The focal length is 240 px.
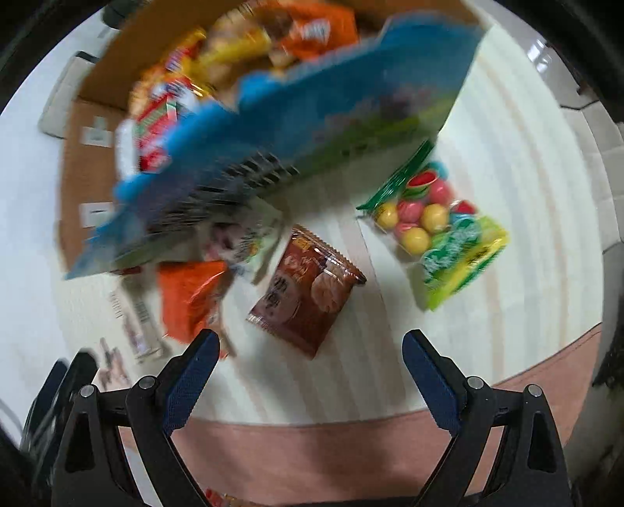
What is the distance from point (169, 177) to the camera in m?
0.082

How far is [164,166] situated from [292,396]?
200mm

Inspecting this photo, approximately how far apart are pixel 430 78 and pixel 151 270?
11.39 inches

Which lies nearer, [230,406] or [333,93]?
[333,93]

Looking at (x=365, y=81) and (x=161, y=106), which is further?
(x=161, y=106)

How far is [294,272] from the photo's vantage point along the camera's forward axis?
0.542ft

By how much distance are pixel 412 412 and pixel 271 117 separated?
224 millimetres

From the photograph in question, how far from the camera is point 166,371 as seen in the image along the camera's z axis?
69mm

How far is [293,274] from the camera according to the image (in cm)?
16.6

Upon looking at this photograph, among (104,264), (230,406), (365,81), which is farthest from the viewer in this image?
(230,406)

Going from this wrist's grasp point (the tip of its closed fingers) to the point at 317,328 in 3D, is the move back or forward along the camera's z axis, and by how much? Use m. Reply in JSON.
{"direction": "forward", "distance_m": 0.040}

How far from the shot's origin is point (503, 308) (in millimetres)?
137

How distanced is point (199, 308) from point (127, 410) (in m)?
0.142

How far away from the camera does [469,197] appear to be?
0.138 m

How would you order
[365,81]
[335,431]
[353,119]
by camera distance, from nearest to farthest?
[365,81]
[353,119]
[335,431]

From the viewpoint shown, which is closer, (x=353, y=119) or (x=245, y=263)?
(x=353, y=119)

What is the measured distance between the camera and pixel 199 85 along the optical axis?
14.9cm

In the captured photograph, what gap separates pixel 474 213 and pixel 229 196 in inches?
5.90

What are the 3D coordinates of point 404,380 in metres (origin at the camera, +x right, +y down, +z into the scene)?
(0.074, 0.091, 0.164)

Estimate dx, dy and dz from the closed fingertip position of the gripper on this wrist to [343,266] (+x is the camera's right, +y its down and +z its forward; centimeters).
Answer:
(2.0, -3.5, 3.0)

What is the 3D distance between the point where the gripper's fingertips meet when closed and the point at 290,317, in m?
0.045

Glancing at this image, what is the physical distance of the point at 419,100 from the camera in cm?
8.3

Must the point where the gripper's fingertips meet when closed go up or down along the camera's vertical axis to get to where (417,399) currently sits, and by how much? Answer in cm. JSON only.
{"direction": "down", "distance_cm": 7.5}

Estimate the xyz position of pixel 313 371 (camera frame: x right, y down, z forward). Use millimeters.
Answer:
(2, 88, 184)

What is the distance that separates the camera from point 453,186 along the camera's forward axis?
141mm

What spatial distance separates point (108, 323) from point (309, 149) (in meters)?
0.405

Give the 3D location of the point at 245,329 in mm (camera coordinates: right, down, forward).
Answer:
(-56, 56, 198)
